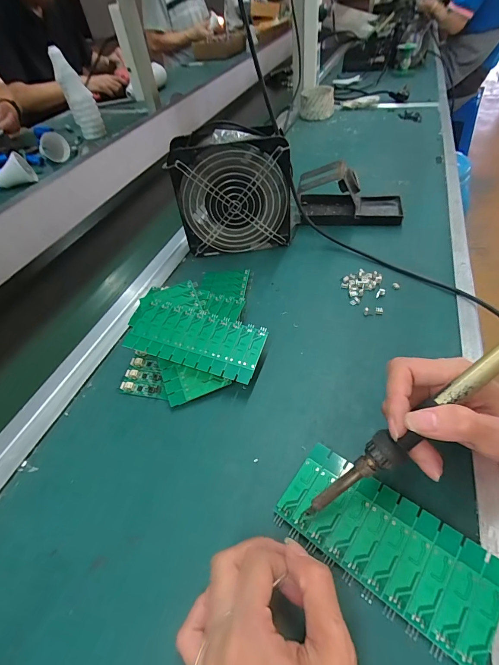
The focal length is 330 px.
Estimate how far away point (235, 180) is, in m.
0.42
